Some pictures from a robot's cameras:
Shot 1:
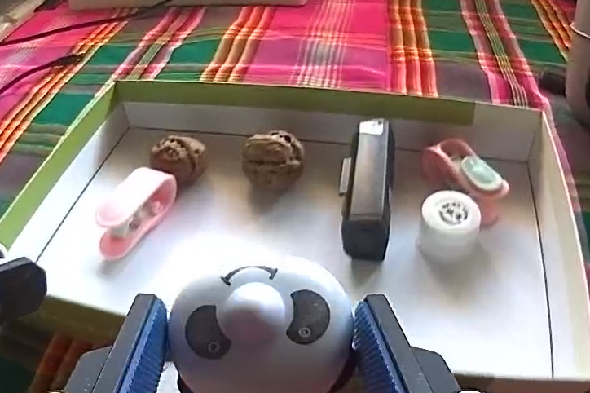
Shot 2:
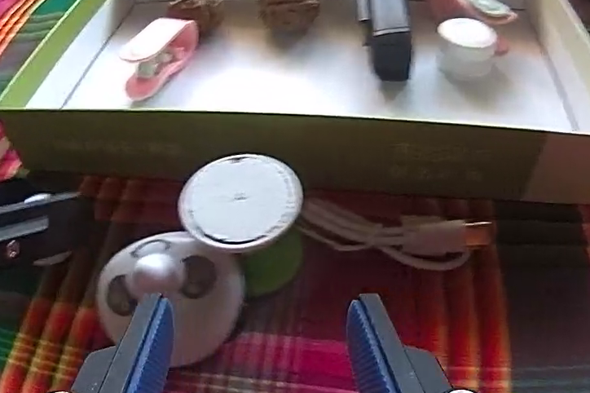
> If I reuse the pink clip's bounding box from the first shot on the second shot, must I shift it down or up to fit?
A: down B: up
B: up
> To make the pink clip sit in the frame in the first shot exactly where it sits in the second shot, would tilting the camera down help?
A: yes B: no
A: yes
